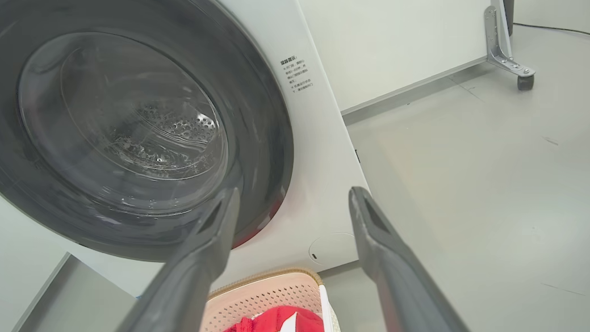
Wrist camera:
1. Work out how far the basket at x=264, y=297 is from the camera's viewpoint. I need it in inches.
21.5in
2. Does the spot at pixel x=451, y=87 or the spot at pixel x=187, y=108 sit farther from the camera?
The spot at pixel x=451, y=87
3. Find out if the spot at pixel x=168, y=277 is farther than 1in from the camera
Yes
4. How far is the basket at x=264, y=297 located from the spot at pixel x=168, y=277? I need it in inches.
20.9in
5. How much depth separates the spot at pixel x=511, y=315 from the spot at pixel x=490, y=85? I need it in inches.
22.7in
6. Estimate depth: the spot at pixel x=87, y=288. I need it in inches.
40.5in
